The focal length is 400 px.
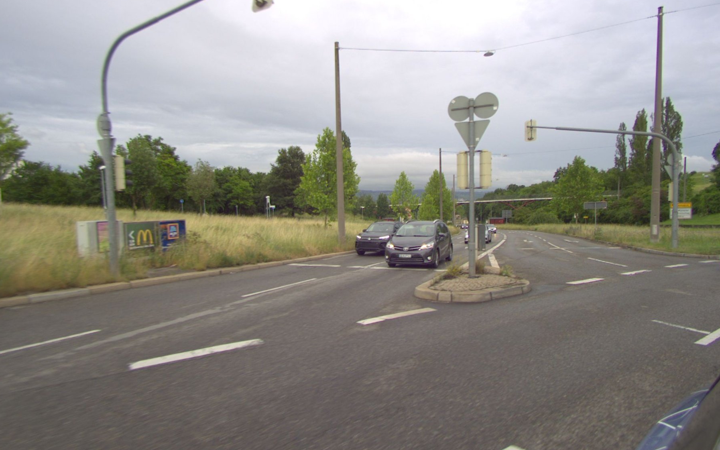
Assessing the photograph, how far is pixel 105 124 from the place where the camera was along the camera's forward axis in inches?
385

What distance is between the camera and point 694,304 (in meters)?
7.32

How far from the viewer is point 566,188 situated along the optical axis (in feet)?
194

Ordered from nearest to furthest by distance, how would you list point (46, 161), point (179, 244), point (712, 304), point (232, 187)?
point (712, 304)
point (179, 244)
point (46, 161)
point (232, 187)

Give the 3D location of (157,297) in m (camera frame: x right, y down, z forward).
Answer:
(-4.14, 1.42, 8.03)

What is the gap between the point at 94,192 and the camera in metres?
55.2

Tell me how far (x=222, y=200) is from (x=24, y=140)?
5298 cm

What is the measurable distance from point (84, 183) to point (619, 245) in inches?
2364

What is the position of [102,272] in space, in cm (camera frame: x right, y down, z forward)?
(-625, 111, 951)

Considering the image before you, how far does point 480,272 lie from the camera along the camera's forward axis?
33.4ft

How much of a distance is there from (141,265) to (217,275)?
258cm

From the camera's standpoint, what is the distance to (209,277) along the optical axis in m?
11.2

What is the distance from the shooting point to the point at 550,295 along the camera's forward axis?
815cm

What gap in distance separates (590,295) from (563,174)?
57705mm

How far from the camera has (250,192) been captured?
78.3 metres

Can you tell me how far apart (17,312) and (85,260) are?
323 centimetres

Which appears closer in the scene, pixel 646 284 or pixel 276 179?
pixel 646 284

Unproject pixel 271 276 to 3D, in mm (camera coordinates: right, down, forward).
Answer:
(-2517, 1418, 11321)

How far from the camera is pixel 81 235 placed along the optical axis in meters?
11.4

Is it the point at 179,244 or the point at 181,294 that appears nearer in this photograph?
the point at 181,294

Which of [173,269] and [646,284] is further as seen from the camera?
[173,269]

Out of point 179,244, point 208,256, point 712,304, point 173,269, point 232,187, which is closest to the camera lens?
point 712,304

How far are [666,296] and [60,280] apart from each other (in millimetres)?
12539
